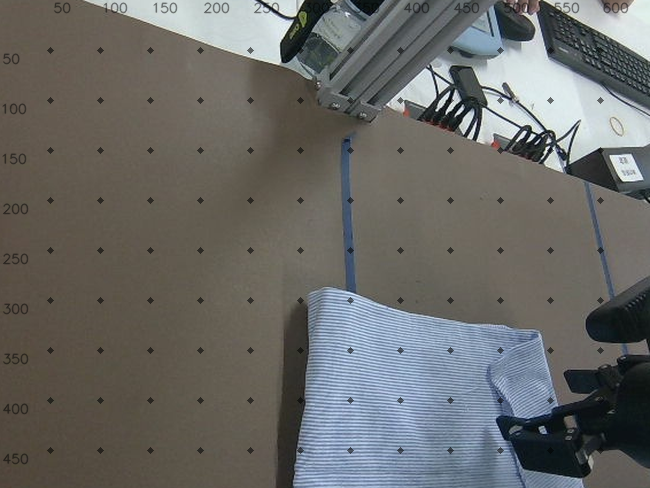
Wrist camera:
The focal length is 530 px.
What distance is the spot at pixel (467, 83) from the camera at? 83.5 cm
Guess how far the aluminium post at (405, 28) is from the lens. 43.7 cm
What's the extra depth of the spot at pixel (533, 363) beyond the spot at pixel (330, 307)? 13.0 cm
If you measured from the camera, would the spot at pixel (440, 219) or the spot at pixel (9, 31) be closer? the spot at pixel (9, 31)
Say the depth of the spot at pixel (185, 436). 35.4 cm
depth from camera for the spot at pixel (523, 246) 61.7 cm
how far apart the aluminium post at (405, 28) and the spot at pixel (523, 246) 30.1 cm
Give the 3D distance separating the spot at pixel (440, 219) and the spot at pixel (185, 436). 33.5 cm
